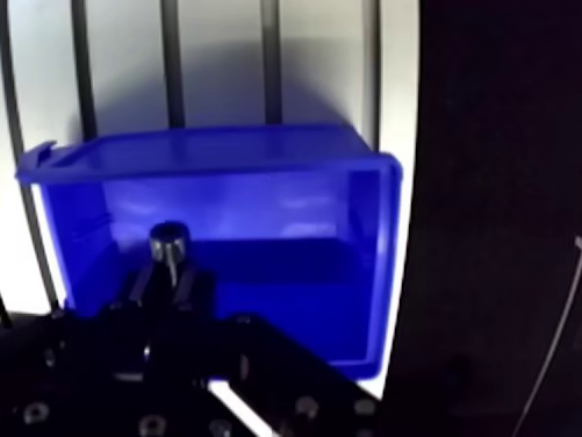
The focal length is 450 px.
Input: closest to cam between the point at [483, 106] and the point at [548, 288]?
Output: point at [483, 106]
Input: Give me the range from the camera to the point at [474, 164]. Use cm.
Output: 119.1
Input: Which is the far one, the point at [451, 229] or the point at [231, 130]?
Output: point at [451, 229]
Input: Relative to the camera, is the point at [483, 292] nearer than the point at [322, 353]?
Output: no
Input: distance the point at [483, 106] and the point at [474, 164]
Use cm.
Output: 16.9
